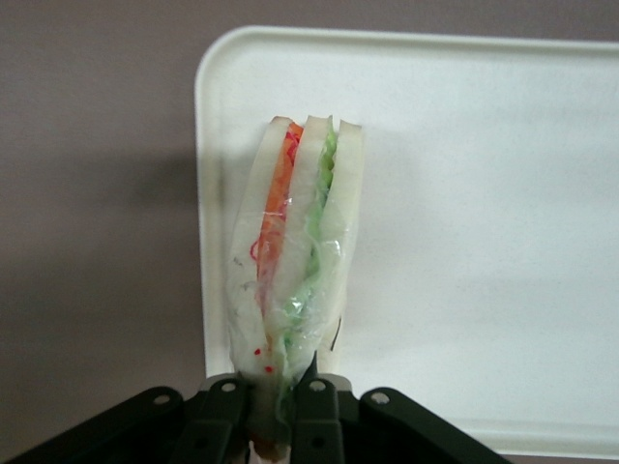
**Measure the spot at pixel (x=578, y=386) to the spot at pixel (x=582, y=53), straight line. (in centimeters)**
Approximately 21.8 cm

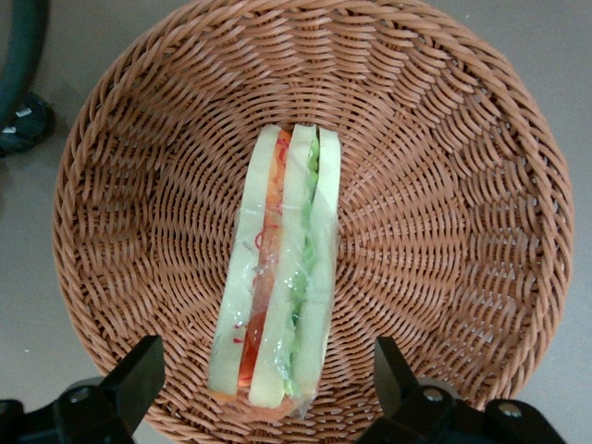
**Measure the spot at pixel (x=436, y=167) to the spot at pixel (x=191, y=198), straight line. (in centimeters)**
Approximately 16.2 cm

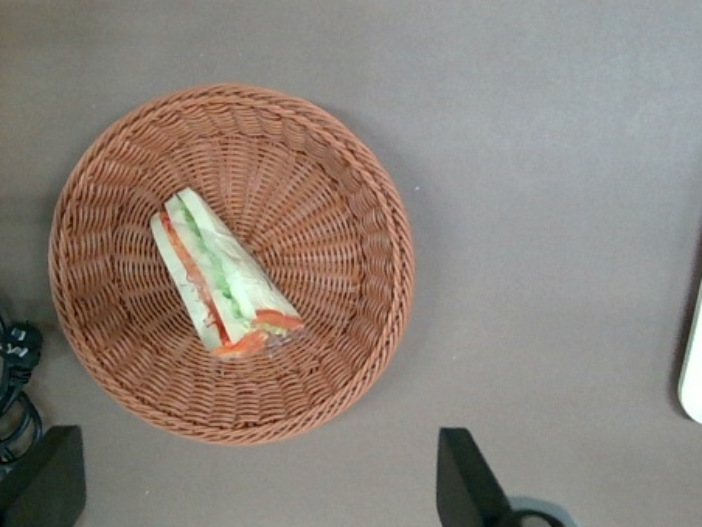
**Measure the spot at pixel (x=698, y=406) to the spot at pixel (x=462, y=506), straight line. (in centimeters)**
Approximately 52.6 cm

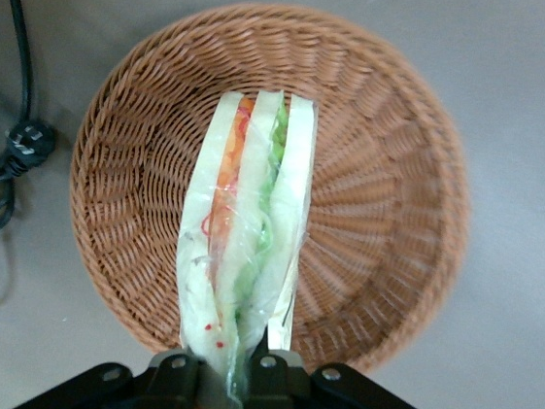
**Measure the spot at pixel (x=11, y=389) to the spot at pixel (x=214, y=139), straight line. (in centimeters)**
Approximately 44.7 cm

